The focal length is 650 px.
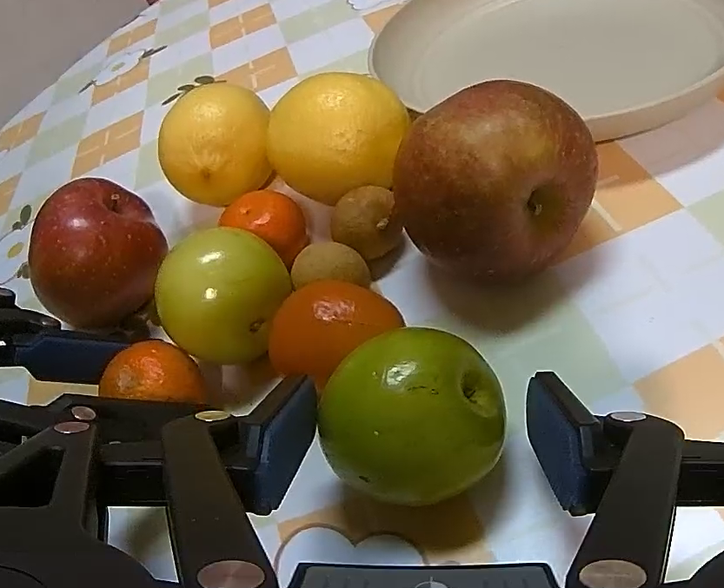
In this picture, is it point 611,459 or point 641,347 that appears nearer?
point 611,459

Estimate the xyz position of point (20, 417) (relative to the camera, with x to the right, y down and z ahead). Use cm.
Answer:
(-9.0, 3.4, 15.3)

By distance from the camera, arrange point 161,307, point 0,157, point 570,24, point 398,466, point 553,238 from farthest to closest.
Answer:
point 0,157, point 570,24, point 161,307, point 553,238, point 398,466

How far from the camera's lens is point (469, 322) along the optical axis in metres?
0.214

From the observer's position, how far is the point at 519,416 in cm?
18.4

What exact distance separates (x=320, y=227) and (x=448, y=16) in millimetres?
165

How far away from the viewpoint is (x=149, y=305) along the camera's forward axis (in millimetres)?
273

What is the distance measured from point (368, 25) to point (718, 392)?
0.334m

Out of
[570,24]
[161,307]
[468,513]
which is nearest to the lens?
[468,513]

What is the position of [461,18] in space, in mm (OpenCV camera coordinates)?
(56, -159, 348)

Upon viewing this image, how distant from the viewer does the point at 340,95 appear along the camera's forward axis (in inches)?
9.76

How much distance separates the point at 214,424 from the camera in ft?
0.344

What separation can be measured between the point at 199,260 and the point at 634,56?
22.2cm

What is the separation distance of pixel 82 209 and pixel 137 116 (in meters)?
0.208

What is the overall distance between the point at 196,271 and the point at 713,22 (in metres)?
0.270

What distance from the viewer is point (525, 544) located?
0.517 ft

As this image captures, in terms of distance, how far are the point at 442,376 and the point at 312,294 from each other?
0.072 metres

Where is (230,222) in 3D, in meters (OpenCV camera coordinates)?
(-0.051, -0.027, 0.249)

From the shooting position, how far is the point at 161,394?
201 mm

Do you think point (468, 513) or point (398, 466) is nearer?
point (398, 466)

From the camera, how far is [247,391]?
226 mm

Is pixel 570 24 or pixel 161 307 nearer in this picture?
pixel 161 307

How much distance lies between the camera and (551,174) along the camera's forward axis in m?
0.184
